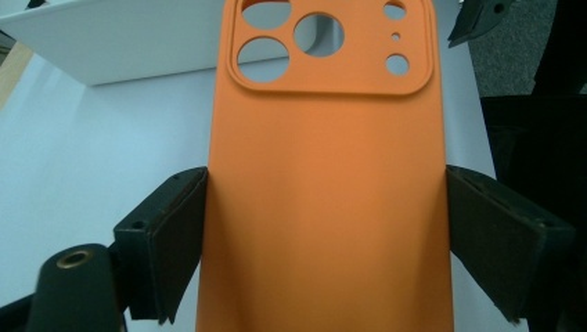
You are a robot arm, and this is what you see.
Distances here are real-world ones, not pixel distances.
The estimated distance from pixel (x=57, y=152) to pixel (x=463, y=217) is 36.0 centimeters.
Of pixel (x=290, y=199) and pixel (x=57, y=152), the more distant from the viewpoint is pixel (x=57, y=152).
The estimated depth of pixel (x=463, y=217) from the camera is 7.9 centimeters.
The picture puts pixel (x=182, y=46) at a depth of 26.3 centimeters.
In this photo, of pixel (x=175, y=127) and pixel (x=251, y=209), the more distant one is pixel (x=175, y=127).
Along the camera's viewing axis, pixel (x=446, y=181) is 8.6 centimeters out.
